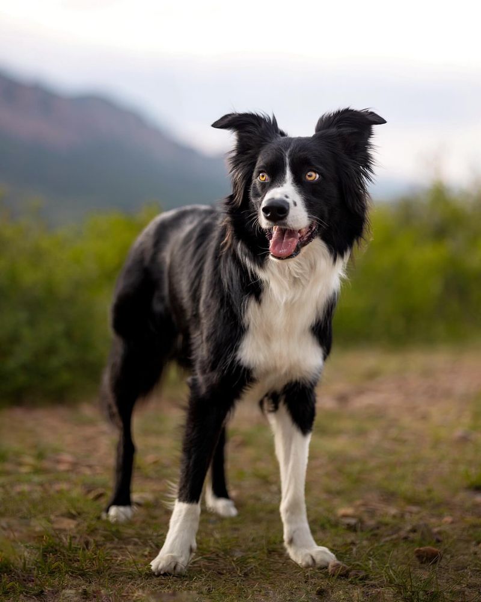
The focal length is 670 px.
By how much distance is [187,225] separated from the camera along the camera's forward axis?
4.18 metres

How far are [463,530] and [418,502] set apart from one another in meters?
0.62

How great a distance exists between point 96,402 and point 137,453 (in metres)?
1.75

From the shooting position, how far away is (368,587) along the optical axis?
3012 millimetres

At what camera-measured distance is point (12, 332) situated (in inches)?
268

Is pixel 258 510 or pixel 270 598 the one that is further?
pixel 258 510

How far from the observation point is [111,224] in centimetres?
990

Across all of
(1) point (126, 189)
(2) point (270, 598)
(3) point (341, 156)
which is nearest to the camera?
(2) point (270, 598)

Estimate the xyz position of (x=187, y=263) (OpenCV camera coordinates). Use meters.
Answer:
(-0.30, -0.22, 3.85)

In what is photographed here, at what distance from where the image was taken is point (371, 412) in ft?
23.0

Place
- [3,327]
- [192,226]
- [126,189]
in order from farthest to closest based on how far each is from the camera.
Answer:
[126,189] → [3,327] → [192,226]

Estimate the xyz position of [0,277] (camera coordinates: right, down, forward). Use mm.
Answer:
(-2468, -244, 6910)

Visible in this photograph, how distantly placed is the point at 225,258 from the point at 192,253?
1.49 ft

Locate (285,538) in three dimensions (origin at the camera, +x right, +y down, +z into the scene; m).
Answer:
(0.23, 1.20, 3.41)

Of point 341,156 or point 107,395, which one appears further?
point 107,395

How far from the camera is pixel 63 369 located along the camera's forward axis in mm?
6895

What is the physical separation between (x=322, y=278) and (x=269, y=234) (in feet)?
1.24

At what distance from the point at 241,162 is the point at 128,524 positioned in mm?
2112

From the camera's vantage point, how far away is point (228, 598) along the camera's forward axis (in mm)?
2816

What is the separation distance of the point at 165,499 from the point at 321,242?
80.7 inches

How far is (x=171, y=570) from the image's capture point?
3094 millimetres

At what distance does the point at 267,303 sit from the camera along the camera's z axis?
131 inches

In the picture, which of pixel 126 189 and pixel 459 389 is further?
pixel 126 189
